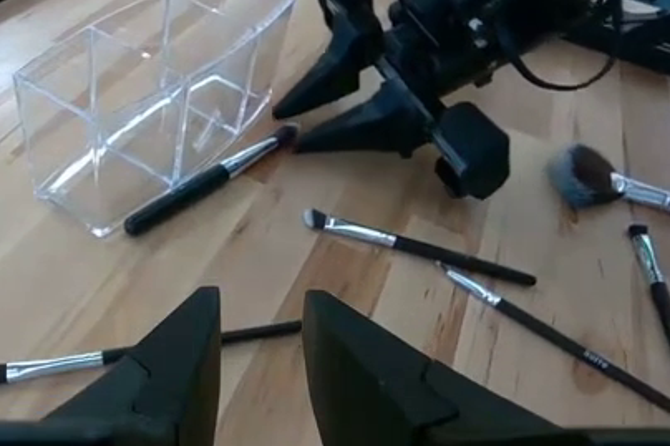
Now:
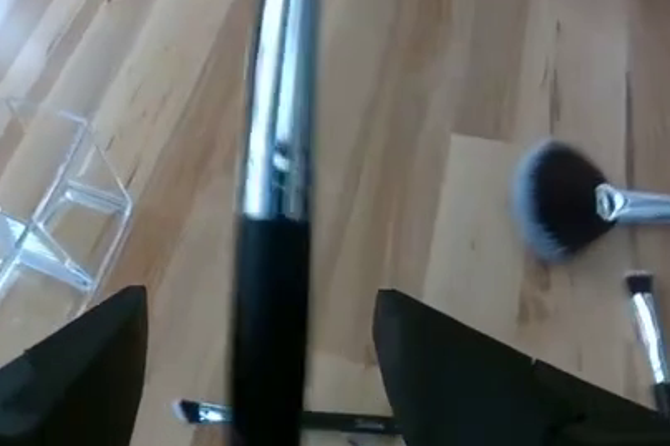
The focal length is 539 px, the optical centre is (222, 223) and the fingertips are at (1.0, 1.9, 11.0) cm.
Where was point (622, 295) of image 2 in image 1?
[627, 236]
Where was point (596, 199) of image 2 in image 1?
[611, 179]
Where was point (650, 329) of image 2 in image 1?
[650, 252]
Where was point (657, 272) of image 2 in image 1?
[649, 228]
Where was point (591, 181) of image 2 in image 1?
[608, 169]
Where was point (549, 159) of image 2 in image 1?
[580, 151]
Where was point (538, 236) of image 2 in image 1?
[573, 184]
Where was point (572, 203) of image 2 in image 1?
[596, 174]
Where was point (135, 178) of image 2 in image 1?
[267, 85]
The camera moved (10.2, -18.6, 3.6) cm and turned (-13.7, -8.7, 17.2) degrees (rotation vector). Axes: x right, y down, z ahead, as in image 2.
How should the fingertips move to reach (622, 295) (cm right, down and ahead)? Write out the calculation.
Same point in image 1: (627, 236)
Lens distortion: small
Corrected for the turn = (627, 236) rotated by (13.7, 8.7, -17.2) degrees = (762, -62)
Parallax in y = -62 - 295 = -357 px
Pixels from centre = -62 - 223 = -285 px
Depth = (focal length * move down - pixels from centre * move ahead) / parallax = (539 * (-18.6) - (-285) * 3.6) / (-357) = (-10025.4 - (-1026)) / (-357) = -8999.4 / (-357) = 25.2 cm
Right of the camera: about 19.0 cm
Down from the camera: about 3.4 cm
From the fingertips = (right, down, depth) - fingertips = (19.0, 3.4, 25.2) - (1.0, 1.9, 11.0) = (18.0, 1.5, 14.2) cm
Is that point where the fingertips would close? no
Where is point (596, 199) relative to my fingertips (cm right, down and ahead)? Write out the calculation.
Same point in image 1: (611, 179)
Lens distortion: small
Corrected for the turn = (611, 179) rotated by (13.7, 8.7, -17.2) degrees = (732, -128)
Parallax in y = -128 - 199 = -327 px
Pixels from centre = -128 - 223 = -351 px
Depth = (focal length * move down - pixels from centre * move ahead) / parallax = (539 * (-18.6) - (-351) * 3.6) / (-327) = (-10025.4 - (-1263.6)) / (-327) = -8761.8 / (-327) = 26.8 cm
Right of the camera: about 18.8 cm
Down from the camera: about -1.2 cm
From the fingertips = (right, down, depth) - fingertips = (18.8, -1.2, 26.8) - (1.0, 1.9, 11.0) = (17.8, -3.1, 15.8) cm
Is that point where the fingertips would close? no
